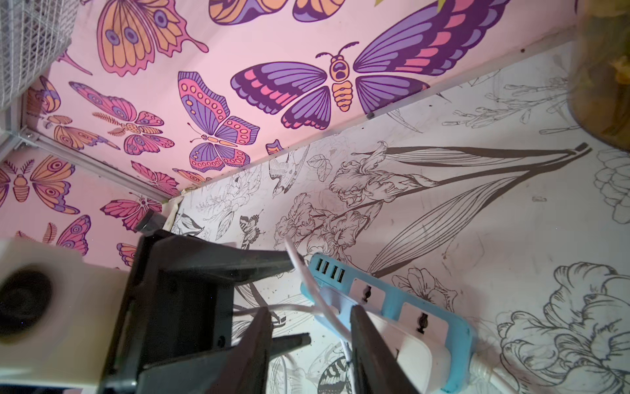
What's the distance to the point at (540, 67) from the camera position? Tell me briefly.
That's 0.229 metres.
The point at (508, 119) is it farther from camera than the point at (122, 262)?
No
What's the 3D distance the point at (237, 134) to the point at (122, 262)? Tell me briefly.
They're about 0.615 metres apart.
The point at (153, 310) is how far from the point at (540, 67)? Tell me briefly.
Close to 0.386 metres.
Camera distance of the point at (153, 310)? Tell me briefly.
About 0.117 metres from the camera.
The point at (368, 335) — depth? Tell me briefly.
The depth is 0.076 metres.
